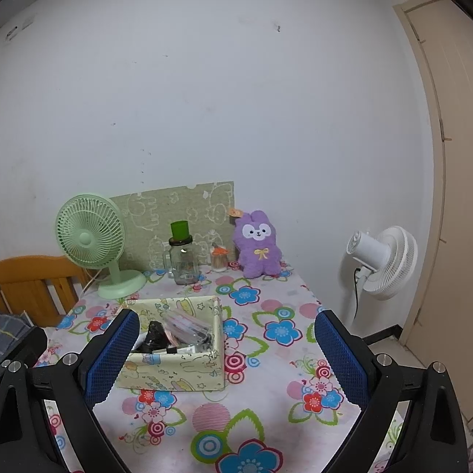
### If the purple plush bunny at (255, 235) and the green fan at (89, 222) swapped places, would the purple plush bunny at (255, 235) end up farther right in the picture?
no

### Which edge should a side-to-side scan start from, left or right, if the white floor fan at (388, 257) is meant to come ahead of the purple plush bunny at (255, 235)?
right

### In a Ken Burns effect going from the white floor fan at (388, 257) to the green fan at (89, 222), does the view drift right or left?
left

